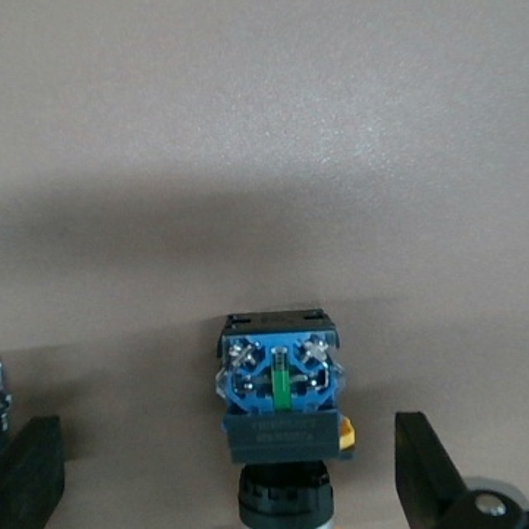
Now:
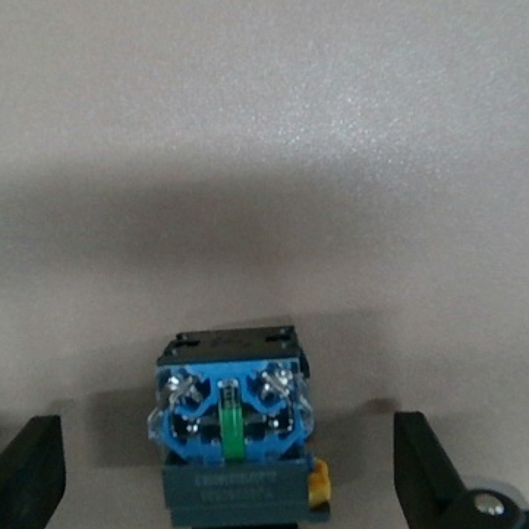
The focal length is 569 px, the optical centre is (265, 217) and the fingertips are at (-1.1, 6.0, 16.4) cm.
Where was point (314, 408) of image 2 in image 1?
[345, 369]
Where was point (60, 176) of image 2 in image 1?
[130, 185]
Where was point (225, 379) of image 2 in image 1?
[276, 346]
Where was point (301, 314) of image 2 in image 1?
[327, 300]
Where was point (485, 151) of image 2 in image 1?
[476, 172]
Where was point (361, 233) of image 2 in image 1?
[377, 236]
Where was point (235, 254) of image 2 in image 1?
[275, 251]
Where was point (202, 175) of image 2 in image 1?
[250, 186]
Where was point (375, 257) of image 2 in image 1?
[388, 255]
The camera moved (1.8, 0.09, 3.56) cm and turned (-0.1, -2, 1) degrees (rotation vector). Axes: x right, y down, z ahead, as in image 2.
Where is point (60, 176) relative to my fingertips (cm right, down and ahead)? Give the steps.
Match in image 1: (130, 185)
Lens distortion: small
With the camera's turn undone = (130, 185) rotated by (0.1, 2, -1) degrees = (150, 186)
Parallax in x = 150 - 60 = 90 px
Pixels from centre = 150 - 265 = -115 px
Depth = (focal length · move right - pixels from centre · move ahead) / parallax = (569 · 1.8 - (-115) · 3.56) / 90 = (1024.2 - (-409.4)) / 90 = 1433.6 / 90 = 15.9 cm
Right of the camera = (x - centre x) · depth / focal length = (60 - 265) · 15.9 / 569 = -5.7 cm
Down from the camera = (y - centre y) · depth / focal length = (176 - 217) · 15.9 / 569 = -1.1 cm
From the fingertips = (right, down, depth) - fingertips = (-5.7, -1.1, 15.9) - (-1.1, 6.0, 16.4) = (-4.6, -7.1, -0.5) cm
Between the fingers? no
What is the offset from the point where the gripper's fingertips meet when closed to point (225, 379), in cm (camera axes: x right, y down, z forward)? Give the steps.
Match in image 1: (276, 346)
Lens distortion: small
With the camera's turn undone = (276, 346) rotated by (0.1, 2, -1) degrees = (298, 345)
Parallax in x = 298 - 225 = 73 px
Pixels from centre = 298 - 265 = 33 px
Depth = (focal length · move right - pixels from centre · move ahead) / parallax = (569 · 1.8 - 33 · 3.56) / 73 = (1024.2 - 117.48) / 73 = 906.72 / 73 = 12.4 cm
Right of the camera = (x - centre x) · depth / focal length = (225 - 265) · 12.4 / 569 = -0.9 cm
Down from the camera = (y - centre y) · depth / focal length = (379 - 217) · 12.4 / 569 = 3.5 cm
From the fingertips = (right, down, depth) - fingertips = (-0.9, 3.5, 12.4) - (-1.1, 6.0, 16.4) = (0.2, -2.5, -4.0) cm
Between the fingers? no
